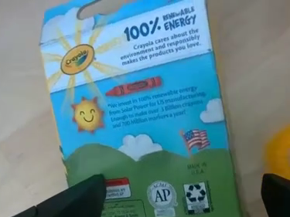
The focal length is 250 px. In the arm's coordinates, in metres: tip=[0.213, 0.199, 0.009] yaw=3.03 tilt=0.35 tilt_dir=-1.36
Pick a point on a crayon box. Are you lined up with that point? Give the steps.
Crayon box: at (145, 123)
Where the gripper would land: (186, 184)
Offset right in the image ~ -0.017 m
Offset up in the image ~ 0.026 m
Image right, in the arm's axes = (cos(yaw), sin(yaw)) = (cos(3.03), sin(3.03)) = (-0.994, 0.111)
Image up, in the arm's axes = (-sin(yaw), cos(yaw)) = (-0.111, -0.994)
Move = offset right * image right + offset up * image up = -0.017 * (-0.994, 0.111) + 0.026 * (-0.111, -0.994) = (0.014, -0.028) m
Target = tip + move = (0.213, 0.199) + (0.014, -0.028) = (0.227, 0.171) m
Distance to move = sqrt(0.014**2 + (-0.028)**2) = 0.031 m
Lined up (within 0.02 m)? 0.031 >= 0.02, so no
